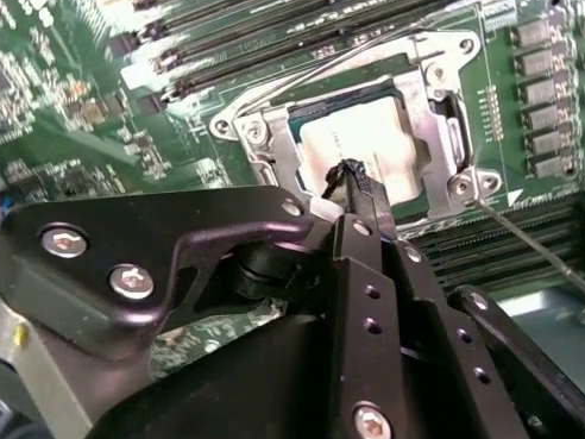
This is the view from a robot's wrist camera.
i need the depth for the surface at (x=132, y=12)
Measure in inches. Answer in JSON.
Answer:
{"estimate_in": 6.4}
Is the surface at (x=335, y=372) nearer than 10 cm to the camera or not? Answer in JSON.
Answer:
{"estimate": true}
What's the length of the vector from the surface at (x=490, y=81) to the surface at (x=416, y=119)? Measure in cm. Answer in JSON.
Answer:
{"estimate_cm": 3.4}
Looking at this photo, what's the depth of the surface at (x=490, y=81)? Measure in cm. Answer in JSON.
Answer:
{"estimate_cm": 17.1}
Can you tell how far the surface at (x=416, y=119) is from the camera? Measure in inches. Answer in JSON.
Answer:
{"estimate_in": 6.5}
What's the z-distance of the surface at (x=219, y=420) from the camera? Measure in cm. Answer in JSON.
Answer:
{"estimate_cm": 6.4}
